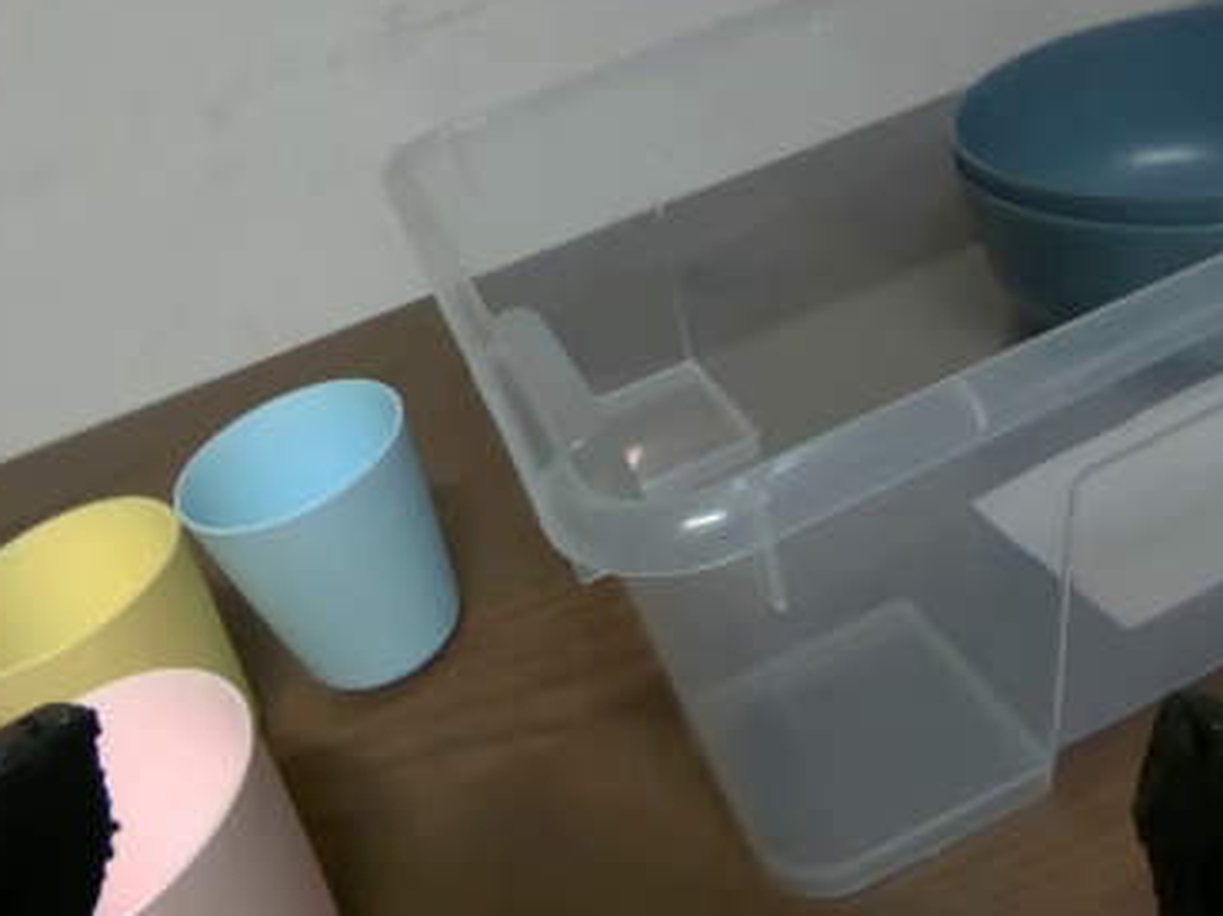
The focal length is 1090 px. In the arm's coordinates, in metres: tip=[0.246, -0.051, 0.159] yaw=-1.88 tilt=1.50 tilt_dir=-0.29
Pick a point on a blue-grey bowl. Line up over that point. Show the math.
Blue-grey bowl: pixel (1218, 114)
Going straight down, the gripper lands: below the picture
Error right in the picture ~ 0.228 m
Error up in the picture ~ 0.366 m
Picture right, in the arm's axes = (cos(yaw), sin(yaw)) = (cos(-1.88), sin(-1.88)) = (-0.304, -0.953)
Picture up, in the arm's axes = (-sin(yaw), cos(yaw)) = (0.953, -0.304)
Move = error right * picture right + error up * picture up = 0.228 * (-0.304, -0.953) + 0.366 * (0.953, -0.304) = (0.279, -0.329) m
Goal = tip + move = (0.246, -0.051) + (0.279, -0.329) = (0.525, -0.380) m
Length of the move = sqrt(0.279**2 + (-0.329)**2) = 0.431 m
Lined up to begin with (within 0.02 m)? 0.431 >= 0.02, so no
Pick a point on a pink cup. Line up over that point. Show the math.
Pink cup: pixel (211, 901)
Going straight down, the gripper lands: below the picture
Error right in the picture ~ -0.107 m
Error up in the picture ~ 0.068 m
Picture right, in the arm's axes = (cos(yaw), sin(yaw)) = (cos(-1.88), sin(-1.88)) = (-0.304, -0.953)
Picture up, in the arm's axes = (-sin(yaw), cos(yaw)) = (0.953, -0.304)
Move = error right * picture right + error up * picture up = -0.107 * (-0.304, -0.953) + 0.068 * (0.953, -0.304) = (0.097, 0.081) m
Goal = tip + move = (0.246, -0.051) + (0.097, 0.081) = (0.343, 0.030) m
Length of the move = sqrt(0.097**2 + 0.081**2) = 0.126 m
Lined up to begin with (within 0.02 m)? 0.126 >= 0.02, so no
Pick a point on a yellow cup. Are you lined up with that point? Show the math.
Yellow cup: pixel (48, 607)
Going straight down, the gripper lands: below the picture
Error right in the picture ~ -0.212 m
Error up in the picture ~ 0.193 m
Picture right, in the arm's axes = (cos(yaw), sin(yaw)) = (cos(-1.88), sin(-1.88)) = (-0.304, -0.953)
Picture up, in the arm's axes = (-sin(yaw), cos(yaw)) = (0.953, -0.304)
Move = error right * picture right + error up * picture up = -0.212 * (-0.304, -0.953) + 0.193 * (0.953, -0.304) = (0.248, 0.143) m
Goal = tip + move = (0.246, -0.051) + (0.248, 0.143) = (0.494, 0.092) m
Length of the move = sqrt(0.248**2 + 0.143**2) = 0.286 m
Lined up (within 0.02 m)? 0.286 >= 0.02, so no
